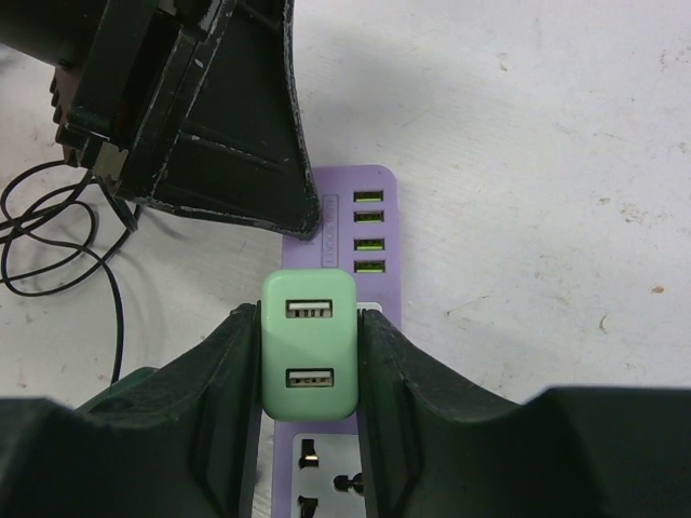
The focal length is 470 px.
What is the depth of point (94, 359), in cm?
22.3
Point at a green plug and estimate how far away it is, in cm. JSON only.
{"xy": [309, 343], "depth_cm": 12.1}
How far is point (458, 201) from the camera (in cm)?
22.6
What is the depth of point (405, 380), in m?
0.084
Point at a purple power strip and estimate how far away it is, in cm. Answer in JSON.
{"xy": [354, 231], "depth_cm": 19.5}
